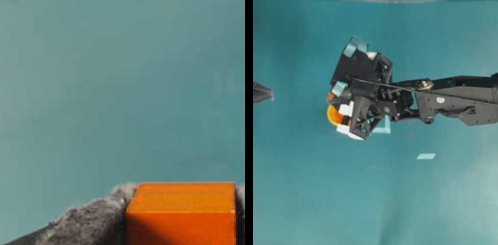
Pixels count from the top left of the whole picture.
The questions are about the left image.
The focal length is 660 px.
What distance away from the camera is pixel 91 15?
0.369 metres

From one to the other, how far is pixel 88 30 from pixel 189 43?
2.20 inches

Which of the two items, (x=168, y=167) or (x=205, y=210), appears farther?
(x=168, y=167)

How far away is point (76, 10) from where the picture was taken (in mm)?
371

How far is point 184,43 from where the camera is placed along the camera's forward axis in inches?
14.07

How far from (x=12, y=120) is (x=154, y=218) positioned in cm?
21.5

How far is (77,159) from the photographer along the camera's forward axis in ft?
1.105

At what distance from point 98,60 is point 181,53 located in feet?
0.146

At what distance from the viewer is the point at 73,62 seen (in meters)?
0.359

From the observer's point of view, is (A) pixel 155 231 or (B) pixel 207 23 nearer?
(A) pixel 155 231

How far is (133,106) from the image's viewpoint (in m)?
0.346

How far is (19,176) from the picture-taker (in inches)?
13.23

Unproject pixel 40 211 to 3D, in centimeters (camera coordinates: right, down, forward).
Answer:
(-4.0, 4.4, 32.8)

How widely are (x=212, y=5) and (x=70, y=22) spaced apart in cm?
7.8

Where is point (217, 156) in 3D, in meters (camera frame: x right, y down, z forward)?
(0.048, 0.017, 0.331)

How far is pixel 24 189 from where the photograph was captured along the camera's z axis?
333 mm

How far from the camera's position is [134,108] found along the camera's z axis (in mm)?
345

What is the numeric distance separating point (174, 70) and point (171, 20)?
0.099ft

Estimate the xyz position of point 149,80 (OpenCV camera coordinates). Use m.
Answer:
(0.014, -0.022, 0.351)

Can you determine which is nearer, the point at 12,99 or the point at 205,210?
the point at 205,210
